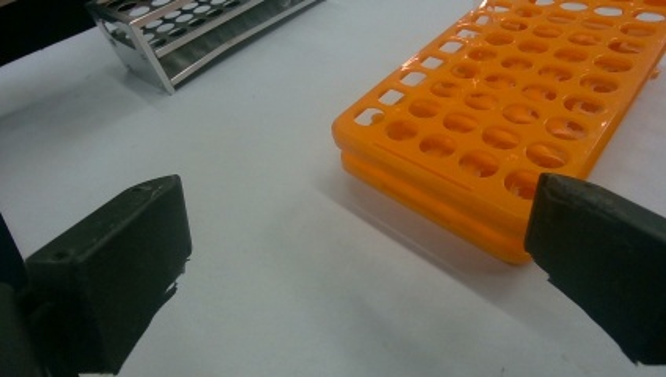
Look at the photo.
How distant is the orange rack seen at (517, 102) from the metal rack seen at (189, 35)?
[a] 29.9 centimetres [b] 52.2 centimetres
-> [a] 29.9 centimetres
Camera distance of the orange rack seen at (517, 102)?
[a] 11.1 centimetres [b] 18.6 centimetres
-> [b] 18.6 centimetres
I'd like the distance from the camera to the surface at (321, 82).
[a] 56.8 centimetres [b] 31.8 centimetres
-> [b] 31.8 centimetres
